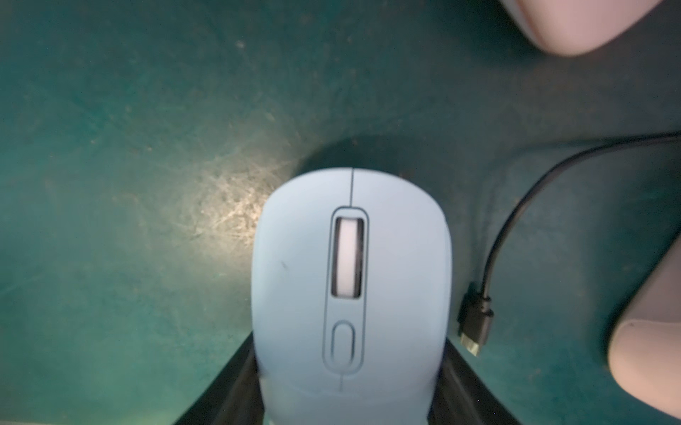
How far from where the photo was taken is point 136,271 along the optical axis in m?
0.10

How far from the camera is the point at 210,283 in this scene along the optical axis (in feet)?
0.34

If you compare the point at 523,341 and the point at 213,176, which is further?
the point at 523,341

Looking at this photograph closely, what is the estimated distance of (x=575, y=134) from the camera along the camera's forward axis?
0.267ft

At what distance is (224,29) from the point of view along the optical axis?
0.243 ft

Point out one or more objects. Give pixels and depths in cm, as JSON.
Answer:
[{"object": "loose black plug", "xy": [475, 319], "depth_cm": 10.4}, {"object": "wireless mouse", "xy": [350, 276], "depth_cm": 6.5}]

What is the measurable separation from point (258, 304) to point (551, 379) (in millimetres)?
148

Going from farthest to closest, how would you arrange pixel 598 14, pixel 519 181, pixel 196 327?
pixel 196 327 → pixel 519 181 → pixel 598 14

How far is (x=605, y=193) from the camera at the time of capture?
87 mm

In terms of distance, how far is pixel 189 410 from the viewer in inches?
2.50

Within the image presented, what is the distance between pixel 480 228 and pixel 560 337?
0.230ft

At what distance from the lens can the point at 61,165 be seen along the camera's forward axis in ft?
0.28

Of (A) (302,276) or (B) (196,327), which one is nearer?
(A) (302,276)

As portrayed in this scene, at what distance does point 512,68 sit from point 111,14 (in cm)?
12.6

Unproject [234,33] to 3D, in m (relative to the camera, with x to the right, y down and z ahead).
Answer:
(-0.033, -0.049, 0.074)

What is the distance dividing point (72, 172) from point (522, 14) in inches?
6.08

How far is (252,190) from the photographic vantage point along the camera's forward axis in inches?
3.53

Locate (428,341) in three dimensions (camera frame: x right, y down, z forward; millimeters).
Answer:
(25, 36, 67)
